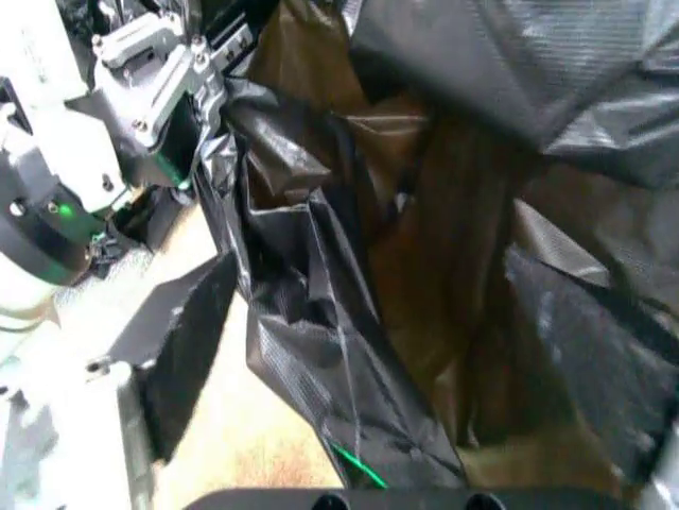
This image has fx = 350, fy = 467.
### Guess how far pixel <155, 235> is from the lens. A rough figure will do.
0.83 m

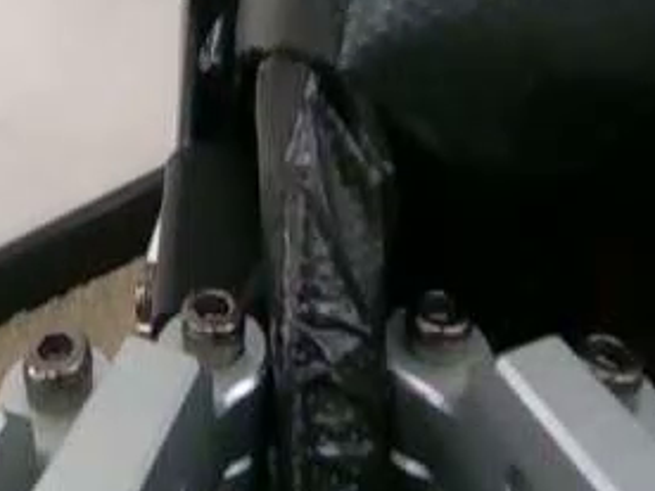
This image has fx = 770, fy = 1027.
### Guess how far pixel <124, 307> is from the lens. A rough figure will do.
0.54 m

